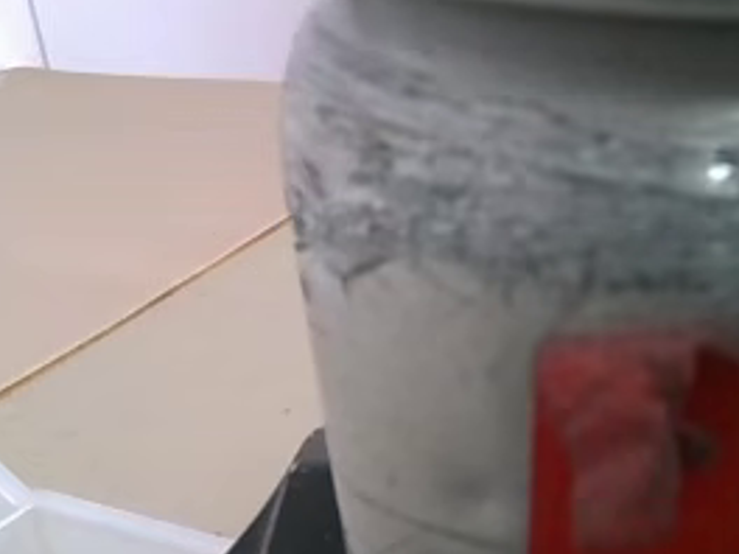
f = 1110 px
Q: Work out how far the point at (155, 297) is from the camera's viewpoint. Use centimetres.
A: 43.3 centimetres.
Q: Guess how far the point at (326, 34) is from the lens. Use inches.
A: 2.5 inches.
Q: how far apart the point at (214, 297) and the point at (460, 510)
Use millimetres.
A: 375 millimetres.
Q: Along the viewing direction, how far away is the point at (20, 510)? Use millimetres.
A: 257 millimetres.
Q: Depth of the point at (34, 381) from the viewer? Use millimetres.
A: 377 millimetres.
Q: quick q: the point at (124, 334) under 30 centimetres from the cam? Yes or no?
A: No.
